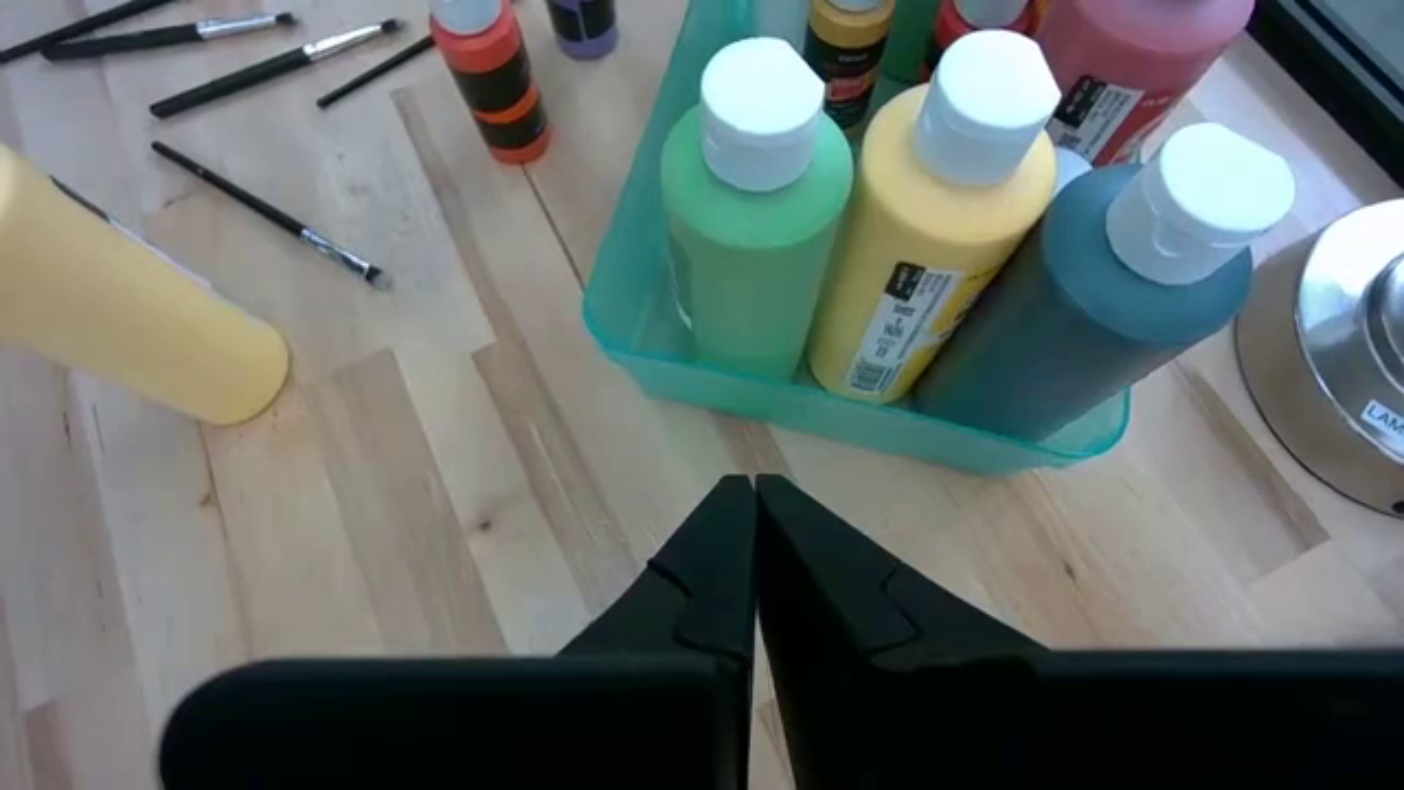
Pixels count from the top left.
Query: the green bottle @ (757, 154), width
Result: 45 millimetres.
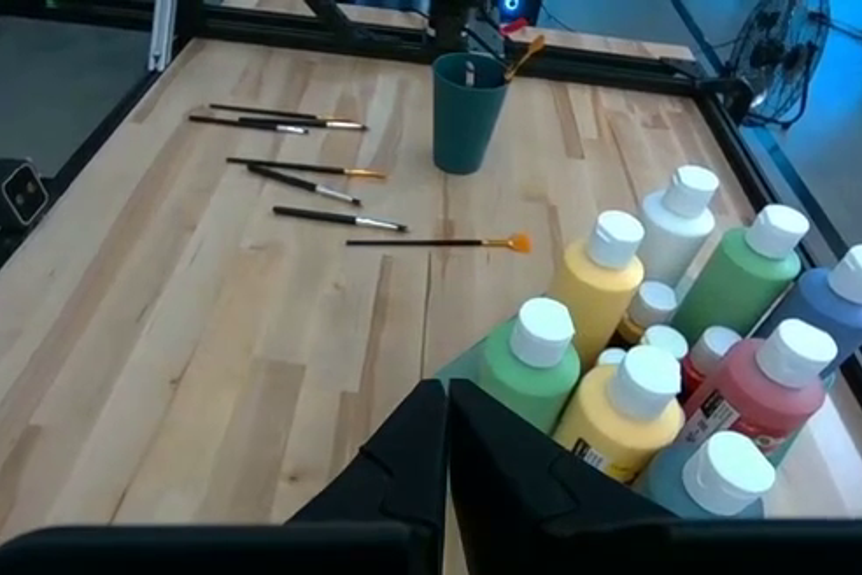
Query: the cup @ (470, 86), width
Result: 66 millimetres.
